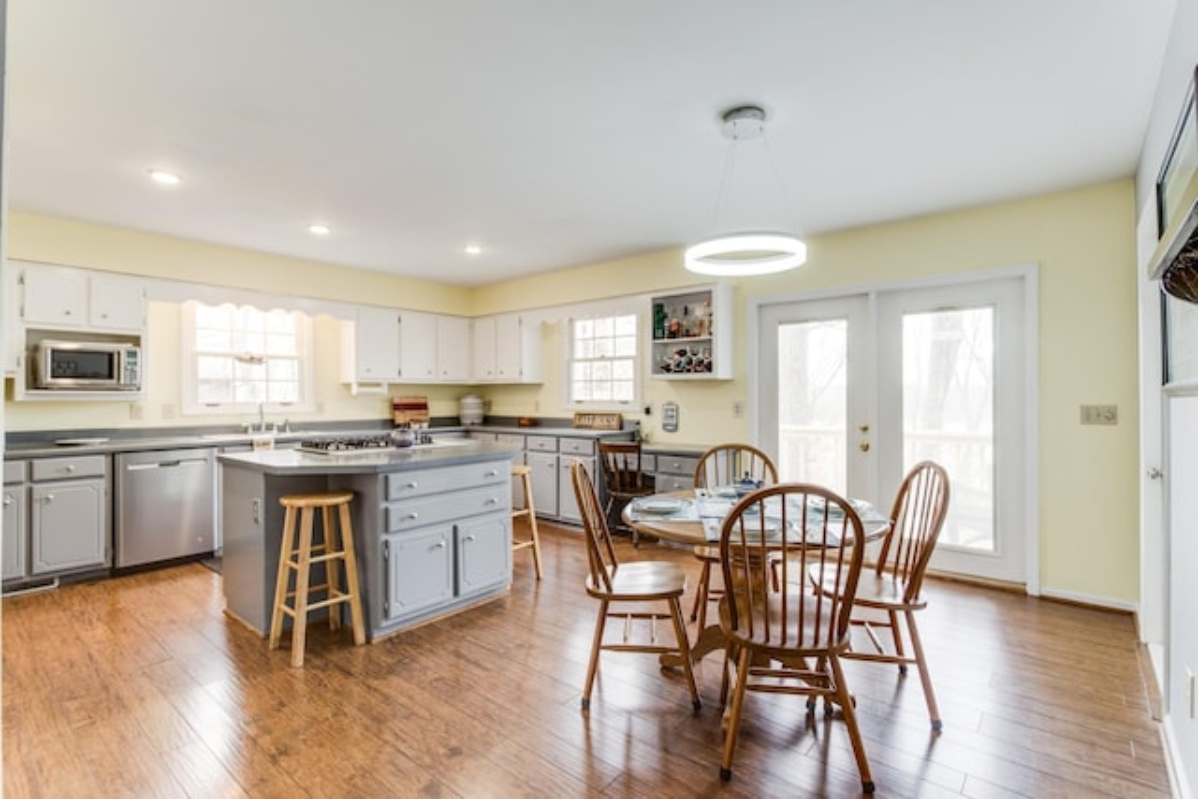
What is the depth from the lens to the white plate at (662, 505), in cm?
275.8
